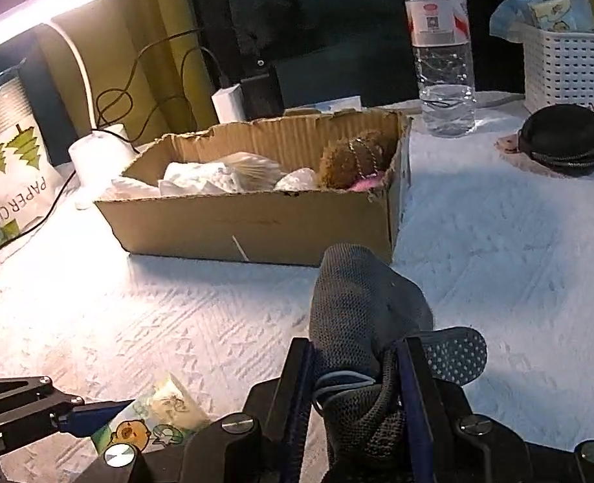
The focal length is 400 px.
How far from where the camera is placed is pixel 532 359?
0.576 feet

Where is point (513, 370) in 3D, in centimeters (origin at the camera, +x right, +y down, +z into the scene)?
(10.9, 6.7, 17.5)

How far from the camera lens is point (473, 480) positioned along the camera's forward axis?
6.0 centimetres

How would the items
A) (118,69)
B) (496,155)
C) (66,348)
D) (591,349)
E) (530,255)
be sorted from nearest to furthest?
(591,349)
(530,255)
(66,348)
(496,155)
(118,69)

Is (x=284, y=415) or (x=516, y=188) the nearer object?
(x=284, y=415)

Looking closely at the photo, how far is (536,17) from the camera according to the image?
311 millimetres

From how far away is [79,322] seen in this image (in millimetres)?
301

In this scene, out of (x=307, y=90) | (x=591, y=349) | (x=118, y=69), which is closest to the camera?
(x=591, y=349)

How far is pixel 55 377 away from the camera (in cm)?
25.5

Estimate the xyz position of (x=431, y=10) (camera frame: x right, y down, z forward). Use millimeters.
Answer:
(122, -224, 321)

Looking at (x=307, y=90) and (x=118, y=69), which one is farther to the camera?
(x=307, y=90)

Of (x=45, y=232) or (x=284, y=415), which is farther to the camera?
(x=45, y=232)

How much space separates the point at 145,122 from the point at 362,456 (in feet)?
2.292

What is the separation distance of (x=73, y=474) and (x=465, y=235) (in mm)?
309

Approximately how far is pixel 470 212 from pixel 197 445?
27.2 cm

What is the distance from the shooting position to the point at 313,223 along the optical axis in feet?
0.821

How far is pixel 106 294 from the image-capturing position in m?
0.323

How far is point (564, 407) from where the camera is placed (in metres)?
0.148

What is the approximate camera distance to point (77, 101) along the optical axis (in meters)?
0.613

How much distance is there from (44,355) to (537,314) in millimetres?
365

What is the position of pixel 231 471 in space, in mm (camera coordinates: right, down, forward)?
(-14, 44, 67)

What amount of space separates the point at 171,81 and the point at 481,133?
545mm

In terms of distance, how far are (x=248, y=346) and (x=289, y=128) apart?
20.2cm
